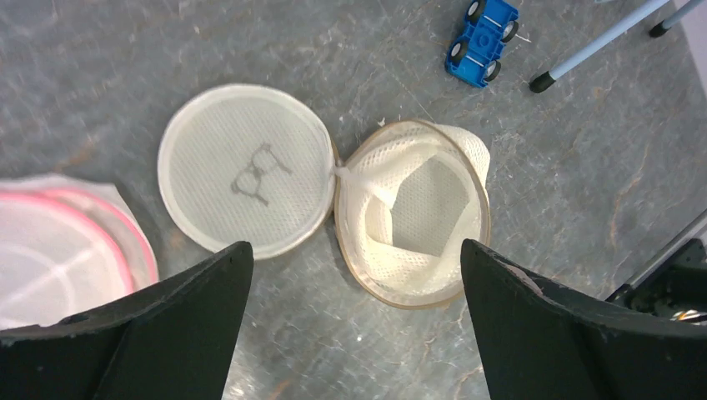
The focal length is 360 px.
**Question:** Along the gripper's pointing direction, would the pink bag at pixel (50, 267) lie beyond a 3 cm advance? Return a boolean.
**Answer:** true

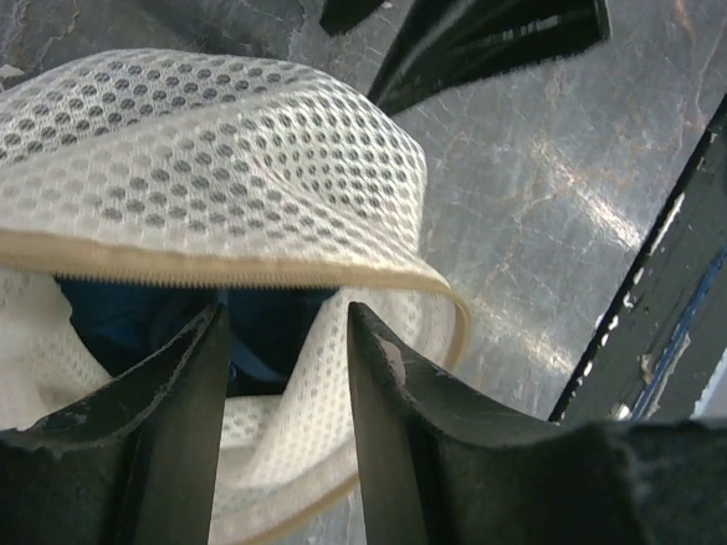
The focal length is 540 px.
**Question:** Along the gripper's pointing direction, would the dark blue bra at pixel (132, 322) lie beyond a 2.8 cm advance? Return a boolean.
**Answer:** false

